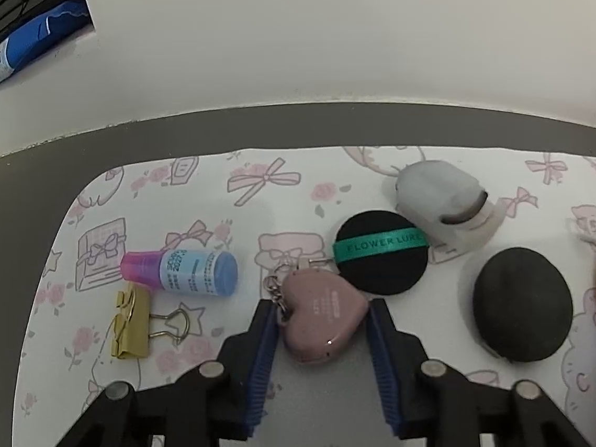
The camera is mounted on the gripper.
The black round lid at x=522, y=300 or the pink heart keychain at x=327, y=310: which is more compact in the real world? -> pink heart keychain
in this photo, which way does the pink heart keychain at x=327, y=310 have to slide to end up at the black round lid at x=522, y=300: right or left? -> right
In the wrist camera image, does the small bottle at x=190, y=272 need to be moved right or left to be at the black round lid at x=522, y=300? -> right
